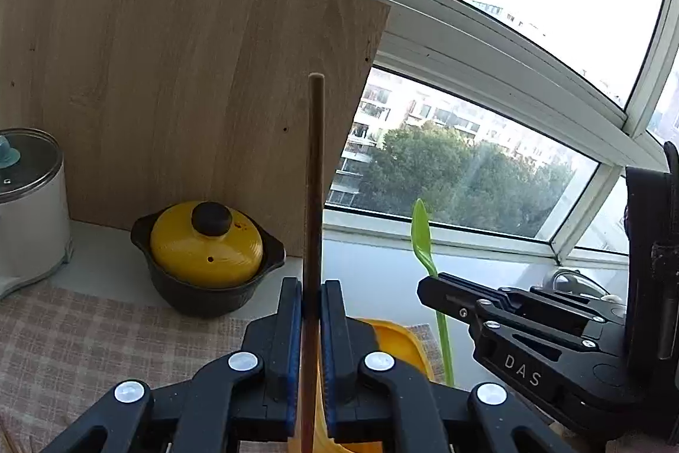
Of the white kettle and the green spoon, the one in front from the camera's view is the green spoon.
The yellow lid @ <206, 244> has a width of 14 centimeters.
In camera coordinates, the wooden board @ <166, 68> has a depth of 42 centimeters.
